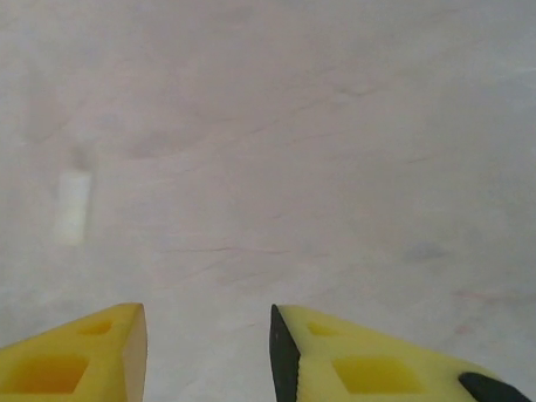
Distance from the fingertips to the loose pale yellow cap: 16.1 cm.
